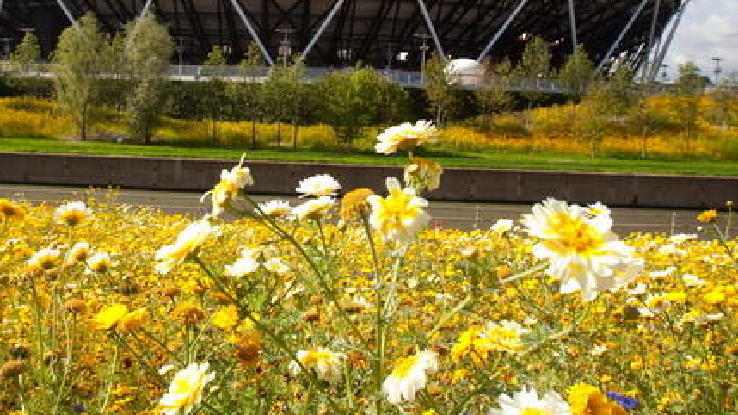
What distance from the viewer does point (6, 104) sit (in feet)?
96.4

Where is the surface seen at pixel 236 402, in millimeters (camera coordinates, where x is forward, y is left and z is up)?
(1729, 366, -527)

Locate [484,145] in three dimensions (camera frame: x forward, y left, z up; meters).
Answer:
(28.92, -4.93, 2.81)

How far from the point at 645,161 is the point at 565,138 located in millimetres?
4280

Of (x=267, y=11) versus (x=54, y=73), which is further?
(x=267, y=11)

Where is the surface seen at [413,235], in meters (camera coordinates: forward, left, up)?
(1.23, -0.08, -0.05)

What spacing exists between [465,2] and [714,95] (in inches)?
600

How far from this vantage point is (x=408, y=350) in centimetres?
205

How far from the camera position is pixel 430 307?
3181mm

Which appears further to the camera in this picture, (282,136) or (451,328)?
(282,136)

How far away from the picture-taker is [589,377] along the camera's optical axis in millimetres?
2283

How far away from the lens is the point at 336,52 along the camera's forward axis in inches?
1831

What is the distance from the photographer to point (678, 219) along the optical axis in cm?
1499

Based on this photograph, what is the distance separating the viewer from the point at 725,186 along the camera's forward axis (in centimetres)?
1772

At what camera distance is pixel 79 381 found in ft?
7.02

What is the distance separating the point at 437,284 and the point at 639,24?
170ft

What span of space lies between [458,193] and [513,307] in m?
13.4

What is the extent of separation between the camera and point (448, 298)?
9.32 ft

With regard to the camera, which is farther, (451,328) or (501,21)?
(501,21)

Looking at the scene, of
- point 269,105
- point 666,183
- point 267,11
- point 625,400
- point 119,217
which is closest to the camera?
point 625,400

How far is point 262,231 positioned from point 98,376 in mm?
4052

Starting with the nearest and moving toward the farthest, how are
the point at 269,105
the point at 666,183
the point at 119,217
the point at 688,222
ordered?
the point at 119,217 → the point at 688,222 → the point at 666,183 → the point at 269,105

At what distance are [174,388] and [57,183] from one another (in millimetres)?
16677
